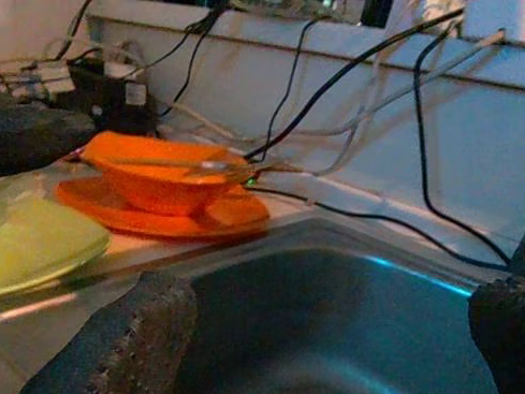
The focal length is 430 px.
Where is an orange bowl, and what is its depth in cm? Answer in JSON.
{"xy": [161, 190], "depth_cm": 41.7}
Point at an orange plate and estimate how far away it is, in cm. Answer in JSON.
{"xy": [235, 214], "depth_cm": 48.6}
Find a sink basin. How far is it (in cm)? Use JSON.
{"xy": [335, 392], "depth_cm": 49.4}
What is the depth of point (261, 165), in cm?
46.9
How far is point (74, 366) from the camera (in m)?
0.062
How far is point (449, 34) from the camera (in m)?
0.450
